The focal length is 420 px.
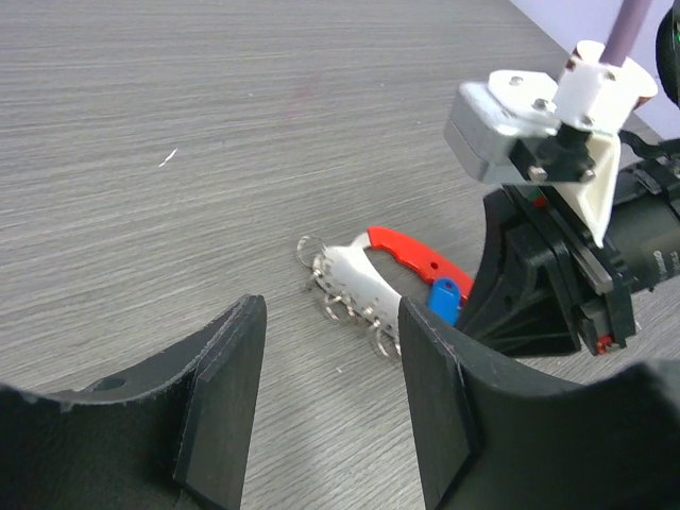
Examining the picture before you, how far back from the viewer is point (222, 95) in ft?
1.22

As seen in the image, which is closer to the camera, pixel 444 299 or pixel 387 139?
pixel 444 299

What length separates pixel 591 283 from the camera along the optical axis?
0.17m

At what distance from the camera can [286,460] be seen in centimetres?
22.3

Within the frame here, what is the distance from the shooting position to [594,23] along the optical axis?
0.67 meters

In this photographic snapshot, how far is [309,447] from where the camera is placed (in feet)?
0.76

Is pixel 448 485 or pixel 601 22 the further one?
pixel 601 22

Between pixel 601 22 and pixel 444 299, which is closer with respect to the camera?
pixel 444 299

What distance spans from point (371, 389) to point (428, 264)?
0.11 metres

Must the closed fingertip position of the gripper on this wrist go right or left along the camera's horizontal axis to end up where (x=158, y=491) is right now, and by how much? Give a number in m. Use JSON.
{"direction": "left", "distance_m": 0.026}

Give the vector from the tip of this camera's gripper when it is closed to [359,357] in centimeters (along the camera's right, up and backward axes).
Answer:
(1.5, -4.6, -12.0)

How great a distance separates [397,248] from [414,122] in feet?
0.58

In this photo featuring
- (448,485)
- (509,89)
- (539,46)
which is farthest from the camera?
(539,46)

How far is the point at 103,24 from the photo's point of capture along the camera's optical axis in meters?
0.38

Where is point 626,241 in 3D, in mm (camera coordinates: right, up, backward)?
(129, 7, -186)

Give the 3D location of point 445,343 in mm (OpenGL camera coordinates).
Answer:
(25, -20, -98)

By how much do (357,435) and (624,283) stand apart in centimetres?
15.9

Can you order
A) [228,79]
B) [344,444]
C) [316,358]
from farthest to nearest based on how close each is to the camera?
[228,79] → [316,358] → [344,444]

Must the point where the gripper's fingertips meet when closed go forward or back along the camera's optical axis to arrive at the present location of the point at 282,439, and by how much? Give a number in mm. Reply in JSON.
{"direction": "forward", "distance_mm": 79}

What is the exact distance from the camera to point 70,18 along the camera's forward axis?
370mm

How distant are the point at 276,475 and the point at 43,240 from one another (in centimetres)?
19.6

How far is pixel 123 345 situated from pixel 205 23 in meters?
0.35

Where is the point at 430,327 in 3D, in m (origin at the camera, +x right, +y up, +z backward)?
(0.024, -0.019, -0.110)

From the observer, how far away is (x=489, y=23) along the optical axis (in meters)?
0.65

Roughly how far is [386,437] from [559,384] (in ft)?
0.64

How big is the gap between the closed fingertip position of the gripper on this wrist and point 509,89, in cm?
10.4

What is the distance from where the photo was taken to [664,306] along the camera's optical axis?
0.39 meters
